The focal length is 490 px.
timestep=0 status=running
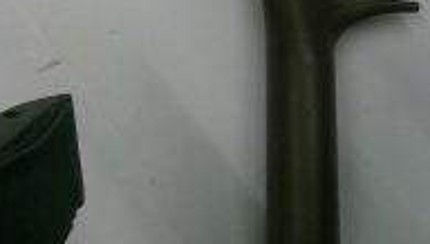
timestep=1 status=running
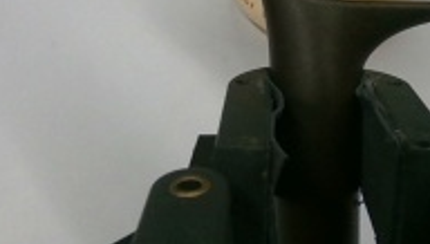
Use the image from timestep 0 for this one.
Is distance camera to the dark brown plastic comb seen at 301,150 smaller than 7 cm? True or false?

False

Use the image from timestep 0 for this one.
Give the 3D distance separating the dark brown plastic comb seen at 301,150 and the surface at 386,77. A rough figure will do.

Approximately 4 cm

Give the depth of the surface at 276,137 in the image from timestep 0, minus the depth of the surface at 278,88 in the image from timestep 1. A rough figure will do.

3 cm

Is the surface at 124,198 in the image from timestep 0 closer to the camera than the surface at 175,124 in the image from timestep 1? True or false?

True

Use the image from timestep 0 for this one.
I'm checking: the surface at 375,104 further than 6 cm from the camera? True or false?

True

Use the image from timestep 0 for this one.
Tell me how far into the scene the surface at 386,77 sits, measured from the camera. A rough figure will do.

Approximately 14 cm

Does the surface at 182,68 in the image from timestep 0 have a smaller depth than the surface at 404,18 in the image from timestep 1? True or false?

False

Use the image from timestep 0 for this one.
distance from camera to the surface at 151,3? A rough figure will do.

Approximately 14 cm

